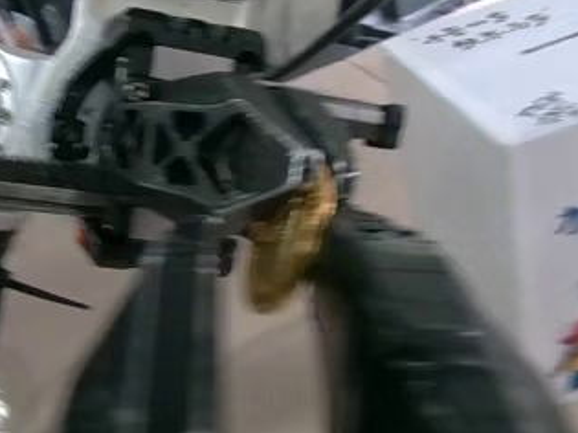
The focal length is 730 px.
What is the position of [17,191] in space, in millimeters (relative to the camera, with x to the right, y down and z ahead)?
(-62, -6, 157)

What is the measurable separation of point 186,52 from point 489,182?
0.589ft

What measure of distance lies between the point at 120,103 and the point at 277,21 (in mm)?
68

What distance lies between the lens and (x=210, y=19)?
213mm

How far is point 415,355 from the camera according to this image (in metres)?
0.07

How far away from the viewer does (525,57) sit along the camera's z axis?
1.155 ft

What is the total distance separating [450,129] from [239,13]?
0.17 meters

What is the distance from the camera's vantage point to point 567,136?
1.019 feet

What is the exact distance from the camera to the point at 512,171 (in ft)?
1.03

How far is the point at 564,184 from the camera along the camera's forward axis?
32.0 centimetres

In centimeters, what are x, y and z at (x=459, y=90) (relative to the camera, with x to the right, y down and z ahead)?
(7.9, -6.0, 34.3)

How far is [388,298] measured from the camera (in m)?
0.08

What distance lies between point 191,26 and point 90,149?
5.1cm

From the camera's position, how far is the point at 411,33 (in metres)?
0.40

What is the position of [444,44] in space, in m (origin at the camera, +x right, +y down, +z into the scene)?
(0.080, -0.091, 0.380)

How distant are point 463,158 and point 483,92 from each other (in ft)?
0.11

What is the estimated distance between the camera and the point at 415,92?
37.6cm
